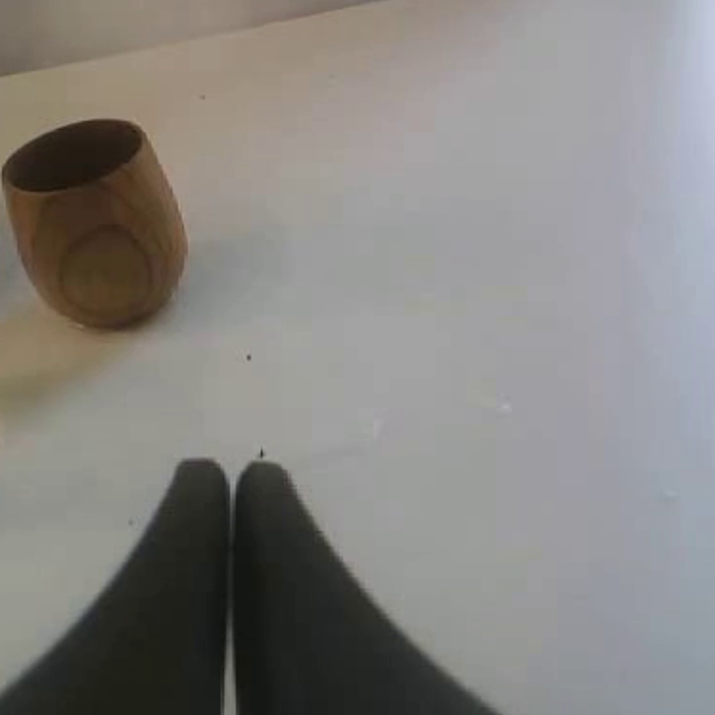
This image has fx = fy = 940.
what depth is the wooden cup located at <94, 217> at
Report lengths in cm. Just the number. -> 42.3
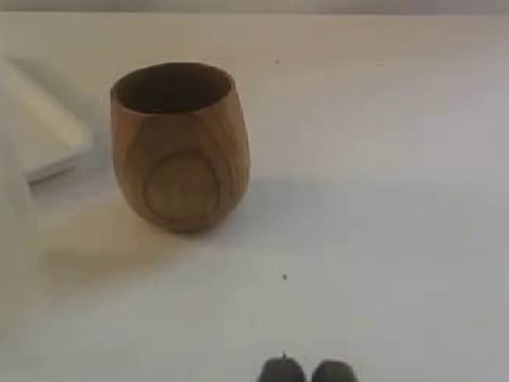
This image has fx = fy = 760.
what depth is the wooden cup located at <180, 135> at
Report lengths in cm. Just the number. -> 41.6
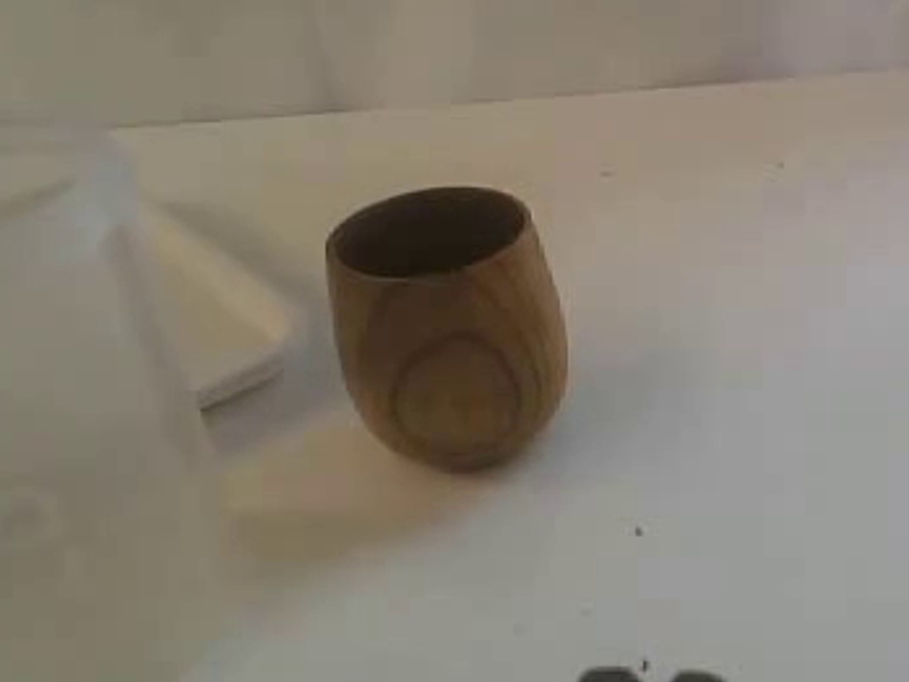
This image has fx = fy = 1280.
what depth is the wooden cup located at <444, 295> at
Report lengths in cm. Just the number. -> 41.6
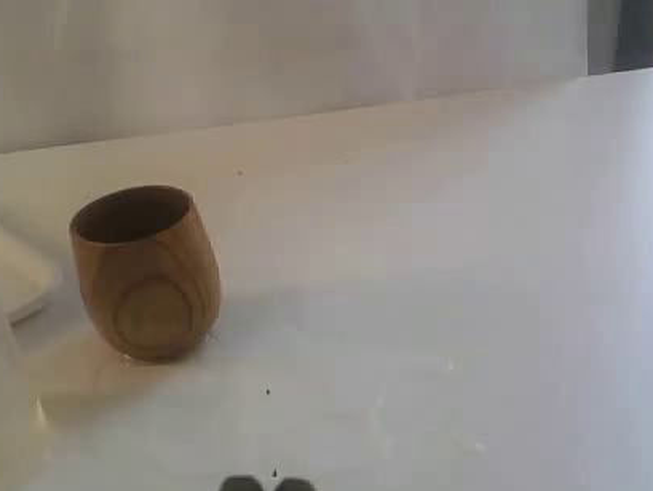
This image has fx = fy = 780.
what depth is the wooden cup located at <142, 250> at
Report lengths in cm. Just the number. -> 41.5
